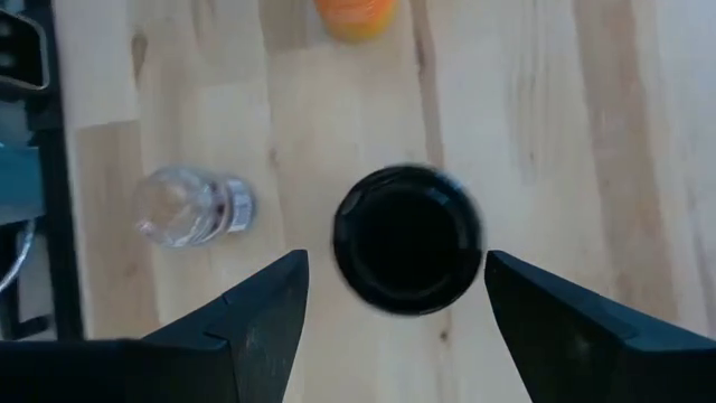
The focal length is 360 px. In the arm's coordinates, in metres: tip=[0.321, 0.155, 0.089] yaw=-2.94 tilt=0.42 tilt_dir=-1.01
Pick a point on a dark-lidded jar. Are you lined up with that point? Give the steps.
Dark-lidded jar: at (407, 237)
Going straight down, the gripper lands at: (399, 264)
Offset right in the image ≈ 0.003 m
Offset up in the image ≈ 0.008 m
Image right, in the arm's axes = (cos(yaw), sin(yaw)) = (cos(-2.94), sin(-2.94)) = (-0.980, -0.200)
Image up, in the arm's axes = (-sin(yaw), cos(yaw)) = (0.200, -0.980)
Move = offset right × image right + offset up × image up = 0.003 × (-0.980, -0.200) + 0.008 × (0.200, -0.980) = (-0.001, -0.008) m
Target = tip + move = (0.321, 0.155) + (-0.001, -0.008) = (0.320, 0.147) m
Length of the move = √((-0.001)² + (-0.008)²) = 0.008 m
Lined up (within 0.02 m)? 0.008 < 0.02, so yes
